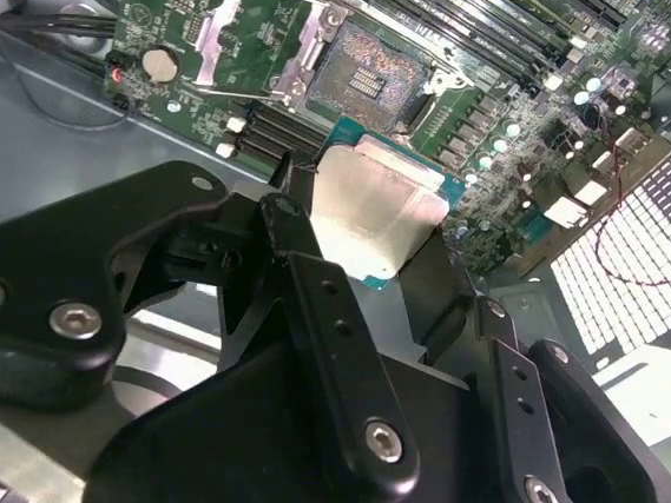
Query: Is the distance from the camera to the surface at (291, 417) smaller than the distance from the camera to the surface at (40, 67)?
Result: Yes
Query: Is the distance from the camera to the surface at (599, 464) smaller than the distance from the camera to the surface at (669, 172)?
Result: Yes
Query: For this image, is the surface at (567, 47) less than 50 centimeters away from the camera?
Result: Yes
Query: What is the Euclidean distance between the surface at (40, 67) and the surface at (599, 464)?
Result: 34.1 centimeters
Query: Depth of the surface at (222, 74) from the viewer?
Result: 28.0 centimeters
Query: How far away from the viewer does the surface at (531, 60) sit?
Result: 26.0 centimeters
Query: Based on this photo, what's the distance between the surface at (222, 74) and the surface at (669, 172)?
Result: 26.4 centimeters
